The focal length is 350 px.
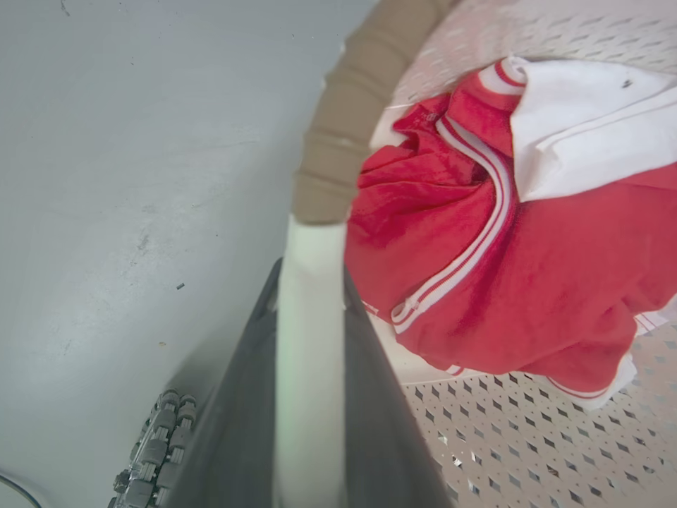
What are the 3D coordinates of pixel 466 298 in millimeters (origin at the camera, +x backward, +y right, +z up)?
(-220, 79, -28)

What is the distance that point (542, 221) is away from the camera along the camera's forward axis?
0.659ft

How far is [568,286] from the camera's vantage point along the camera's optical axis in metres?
0.200

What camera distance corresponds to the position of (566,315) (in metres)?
0.200

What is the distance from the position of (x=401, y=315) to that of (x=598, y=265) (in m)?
0.113

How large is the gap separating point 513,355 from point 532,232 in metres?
0.074

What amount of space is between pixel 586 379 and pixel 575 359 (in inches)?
0.56

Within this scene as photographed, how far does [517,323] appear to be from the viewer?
208 mm

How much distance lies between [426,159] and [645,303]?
0.154m

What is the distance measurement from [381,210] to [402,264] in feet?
0.117

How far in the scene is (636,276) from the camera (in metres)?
0.192

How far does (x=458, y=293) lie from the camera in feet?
0.722

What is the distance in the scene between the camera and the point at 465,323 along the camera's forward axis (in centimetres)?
22.1

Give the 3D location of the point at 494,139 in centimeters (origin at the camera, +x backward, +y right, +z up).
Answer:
(-18.7, 8.4, 6.2)

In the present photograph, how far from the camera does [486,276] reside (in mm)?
216

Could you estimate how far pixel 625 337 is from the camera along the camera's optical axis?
207 mm

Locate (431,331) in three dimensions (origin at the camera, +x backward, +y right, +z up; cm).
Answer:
(-23.1, 6.1, -5.0)

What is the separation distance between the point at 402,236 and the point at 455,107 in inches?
2.99
